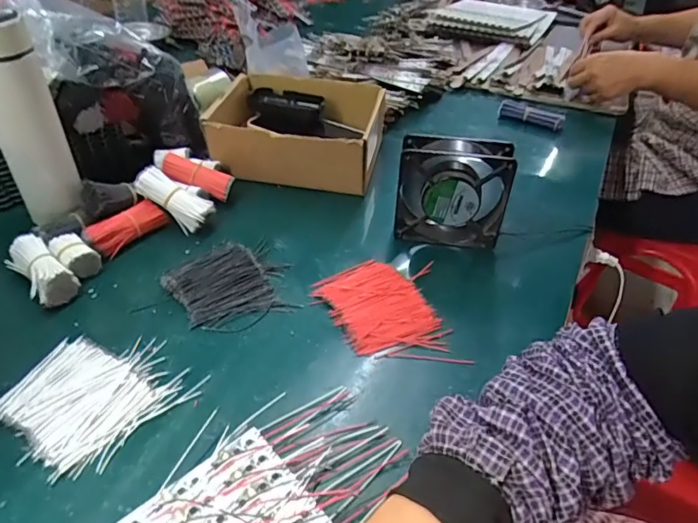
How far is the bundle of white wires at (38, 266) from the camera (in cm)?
51.0
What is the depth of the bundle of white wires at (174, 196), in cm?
58.6
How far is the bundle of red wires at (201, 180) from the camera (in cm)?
63.0
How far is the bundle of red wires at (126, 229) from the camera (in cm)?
57.2
